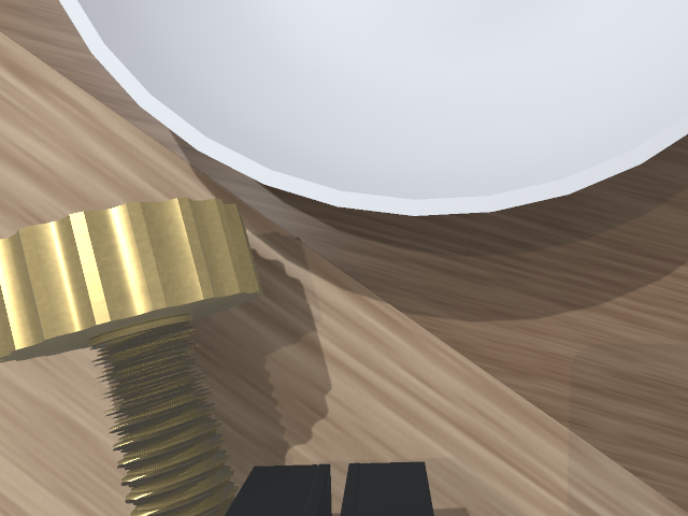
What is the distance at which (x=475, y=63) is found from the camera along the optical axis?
13.5 cm

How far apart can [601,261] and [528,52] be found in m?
0.052

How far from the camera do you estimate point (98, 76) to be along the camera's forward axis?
15.0 centimetres

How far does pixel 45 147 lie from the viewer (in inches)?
5.83

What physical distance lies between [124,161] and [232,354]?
0.053 m

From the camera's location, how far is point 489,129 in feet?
0.409

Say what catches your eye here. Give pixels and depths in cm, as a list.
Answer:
- bolt (132,313): 9.6 cm

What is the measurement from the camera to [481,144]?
12.2 centimetres

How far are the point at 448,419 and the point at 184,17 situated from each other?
10.7 cm

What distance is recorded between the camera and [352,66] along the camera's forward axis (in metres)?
0.138

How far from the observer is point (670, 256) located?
5.15 inches

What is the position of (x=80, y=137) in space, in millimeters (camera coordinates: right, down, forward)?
(-63, -29, 147)

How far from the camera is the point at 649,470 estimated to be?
0.128 meters

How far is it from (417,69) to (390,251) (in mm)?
43

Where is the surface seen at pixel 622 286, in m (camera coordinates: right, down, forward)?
(0.065, 0.007, 0.132)
